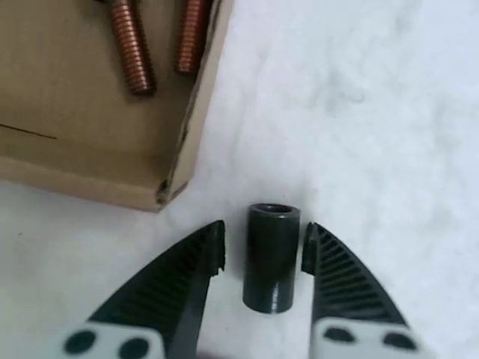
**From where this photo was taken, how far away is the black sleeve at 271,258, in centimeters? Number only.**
11.4

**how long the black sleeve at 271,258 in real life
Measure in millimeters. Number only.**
38

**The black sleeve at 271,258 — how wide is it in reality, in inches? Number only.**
0.7

